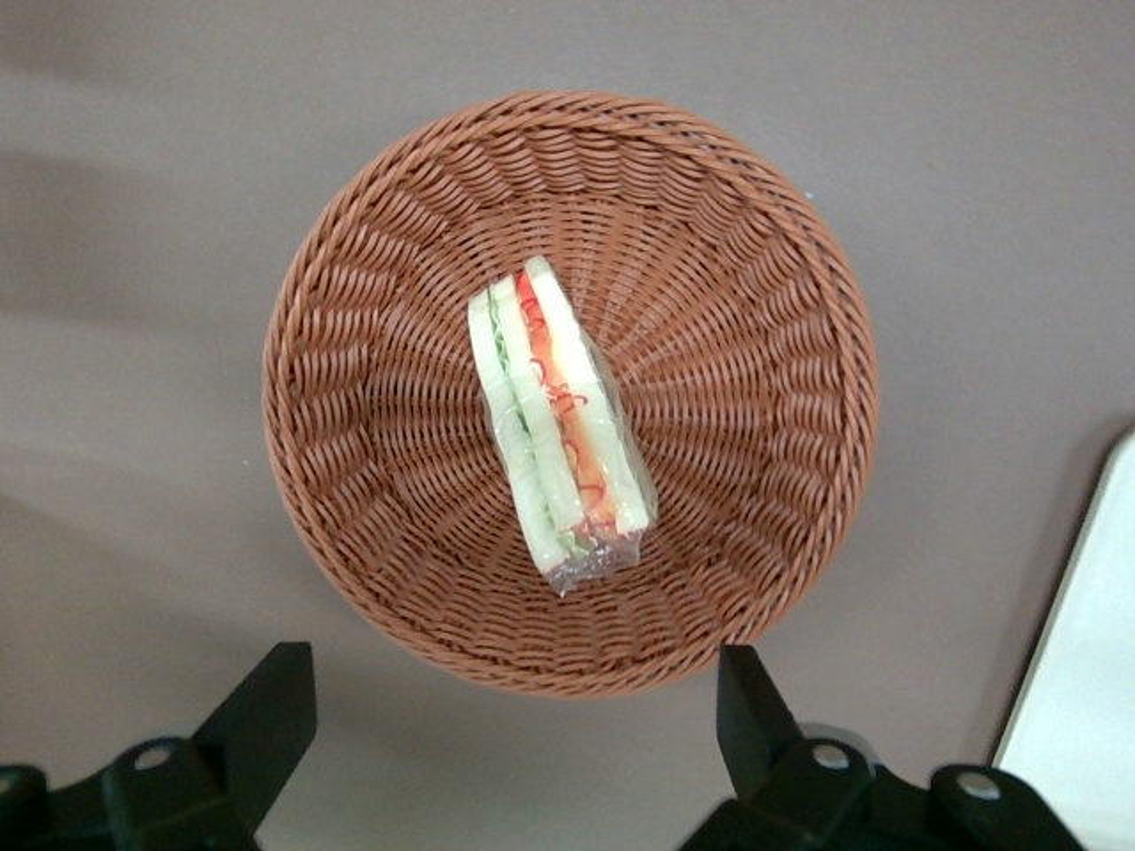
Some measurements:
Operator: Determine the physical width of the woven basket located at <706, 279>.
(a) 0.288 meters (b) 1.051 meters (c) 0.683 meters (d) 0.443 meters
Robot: (a) 0.288 meters
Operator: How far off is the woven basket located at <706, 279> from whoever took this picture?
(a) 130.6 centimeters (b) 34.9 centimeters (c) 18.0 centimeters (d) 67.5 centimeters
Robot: (b) 34.9 centimeters
